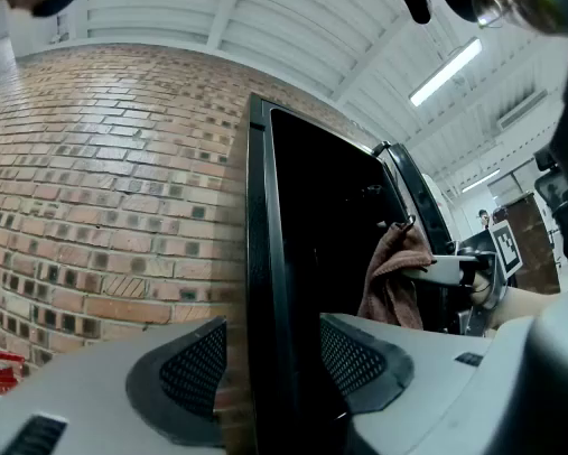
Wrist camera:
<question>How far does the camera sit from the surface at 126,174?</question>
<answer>Roughly 406 millimeters.</answer>
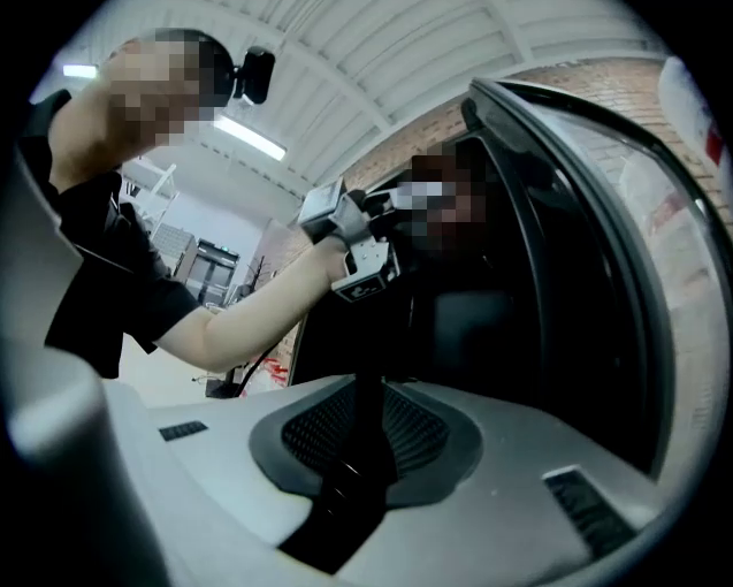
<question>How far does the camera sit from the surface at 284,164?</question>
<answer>Roughly 2067 millimeters.</answer>
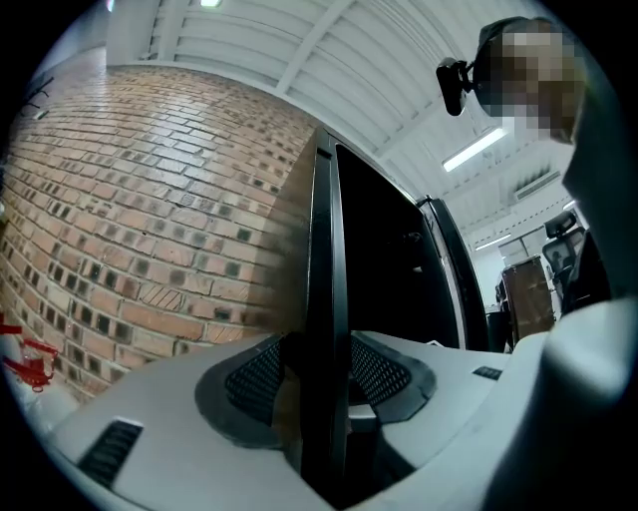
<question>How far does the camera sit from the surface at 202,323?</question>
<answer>Roughly 304 millimeters.</answer>
